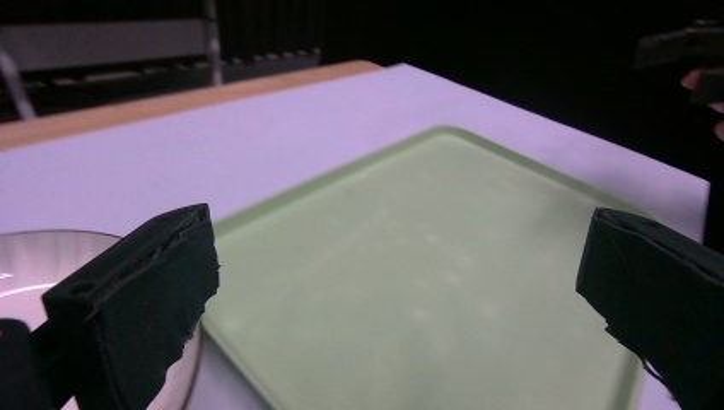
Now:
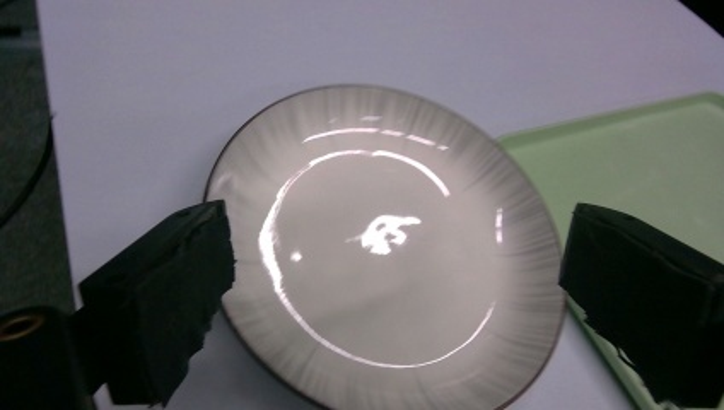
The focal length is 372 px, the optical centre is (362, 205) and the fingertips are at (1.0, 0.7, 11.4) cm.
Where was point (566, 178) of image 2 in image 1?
[277, 248]
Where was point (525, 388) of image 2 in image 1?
out of view
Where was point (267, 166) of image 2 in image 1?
out of view
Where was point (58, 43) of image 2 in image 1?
out of view
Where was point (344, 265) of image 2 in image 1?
out of view
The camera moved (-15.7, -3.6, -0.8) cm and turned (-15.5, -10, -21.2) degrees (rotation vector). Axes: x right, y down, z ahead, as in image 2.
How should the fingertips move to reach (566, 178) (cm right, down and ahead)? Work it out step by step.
Match in image 1: (277, 248)
Lens distortion: small
Without the rotation = (277, 248) rotated by (15.5, 10, 21.2) degrees = (350, 127)
Parallax in x = 350 - 566 = -216 px
Pixels from centre = 350 - 362 = -12 px
Depth = (focal length * move right - pixels from centre * move ahead) / parallax = (372 * (-15.7) - (-12) * (-0.8)) / (-216) = (-5840.4 - 9.6) / (-216) = -5850 / (-216) = 27.1 cm
Right of the camera = (x - centre x) * depth / focal length = (566 - 362) * 27.1 / 372 = 14.9 cm
Down from the camera = (y - centre y) * depth / focal length = (178 - 205) * 27.1 / 372 = -2.0 cm
Offset = (right, down, depth) - fingertips = (14.9, -2.0, 27.1) - (1.0, 0.7, 11.4) = (13.9, -2.7, 15.7) cm
Between the fingers? no
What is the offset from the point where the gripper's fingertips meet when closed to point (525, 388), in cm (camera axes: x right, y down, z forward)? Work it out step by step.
Match in image 1: out of view, so can't triangulate
Estimated depth ~ 15.7 cm
Right of the camera = (x - centre x) * depth / focal length = (525 - 362) * 15.7 / 372 = 6.9 cm
Down from the camera = (y - centre y) * depth / focal length = (388 - 205) * 15.7 / 372 = 7.7 cm
Offset = (right, down, depth) - fingertips = (6.9, 7.7, 15.7) - (1.0, 0.7, 11.4) = (5.9, 7.0, 4.3) cm
Between the fingers? no
